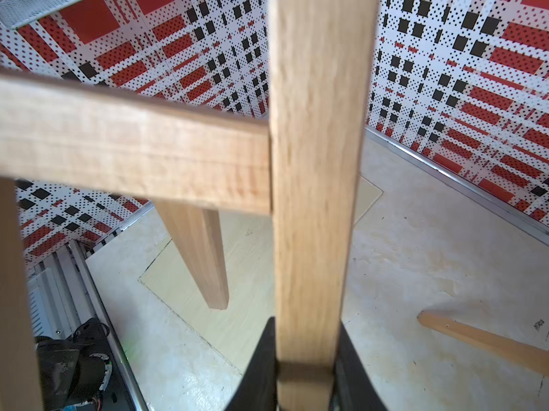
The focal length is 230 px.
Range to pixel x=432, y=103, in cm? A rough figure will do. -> 48 centimeters.
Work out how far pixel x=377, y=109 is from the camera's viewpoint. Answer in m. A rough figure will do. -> 0.60 meters.
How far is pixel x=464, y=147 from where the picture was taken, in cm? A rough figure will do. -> 49 centimeters.
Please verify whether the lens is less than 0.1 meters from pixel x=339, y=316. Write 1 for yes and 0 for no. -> 1
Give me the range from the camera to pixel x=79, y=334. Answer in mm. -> 483 millimeters.
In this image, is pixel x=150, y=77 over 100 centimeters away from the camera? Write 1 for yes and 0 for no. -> 0
